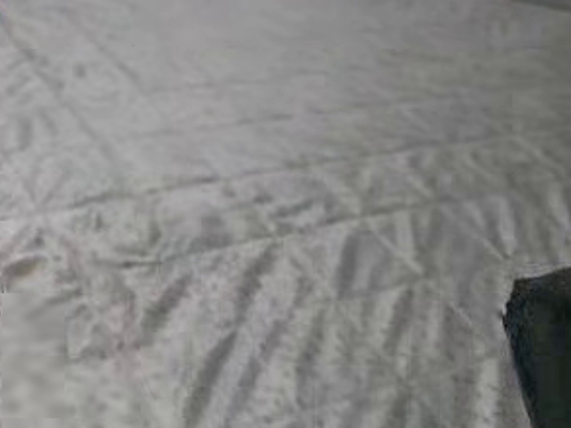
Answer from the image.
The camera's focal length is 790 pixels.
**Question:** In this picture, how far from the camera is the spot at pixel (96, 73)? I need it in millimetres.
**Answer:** 944

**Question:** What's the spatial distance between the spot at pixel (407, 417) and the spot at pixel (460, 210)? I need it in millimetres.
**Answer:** 291

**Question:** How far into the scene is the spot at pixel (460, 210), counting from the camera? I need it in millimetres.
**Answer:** 824

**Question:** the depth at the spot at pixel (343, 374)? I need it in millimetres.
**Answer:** 613

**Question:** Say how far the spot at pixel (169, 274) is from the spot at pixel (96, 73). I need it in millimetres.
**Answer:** 373

